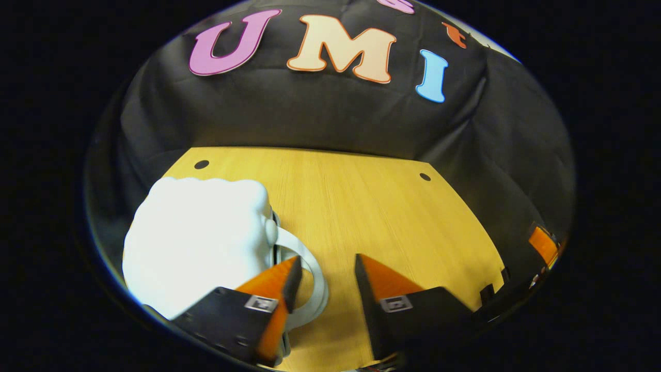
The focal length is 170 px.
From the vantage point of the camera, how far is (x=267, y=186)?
42.1 centimetres

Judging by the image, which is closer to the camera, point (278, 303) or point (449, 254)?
point (278, 303)

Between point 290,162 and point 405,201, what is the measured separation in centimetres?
39.0

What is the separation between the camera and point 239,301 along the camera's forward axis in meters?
0.056

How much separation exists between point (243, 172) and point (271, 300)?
1.528 feet

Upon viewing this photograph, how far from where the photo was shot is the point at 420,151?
0.670 meters

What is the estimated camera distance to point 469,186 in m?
0.744

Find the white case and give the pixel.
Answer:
(195, 243)

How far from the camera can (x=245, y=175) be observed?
17.24 inches

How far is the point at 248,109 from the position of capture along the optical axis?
433 mm

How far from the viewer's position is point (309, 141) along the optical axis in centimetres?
56.4

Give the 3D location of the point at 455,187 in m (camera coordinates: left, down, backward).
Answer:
(-0.751, -0.007, -0.783)

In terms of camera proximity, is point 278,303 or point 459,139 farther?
point 459,139

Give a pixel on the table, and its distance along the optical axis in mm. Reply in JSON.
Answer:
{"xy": [361, 206], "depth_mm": 415}

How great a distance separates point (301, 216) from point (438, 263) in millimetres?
356

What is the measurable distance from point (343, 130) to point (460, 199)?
0.571m

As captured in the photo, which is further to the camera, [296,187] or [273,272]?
[296,187]

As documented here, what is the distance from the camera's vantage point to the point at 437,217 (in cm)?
42.3

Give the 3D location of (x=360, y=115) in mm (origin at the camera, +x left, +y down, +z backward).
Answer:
(-107, -288, -513)
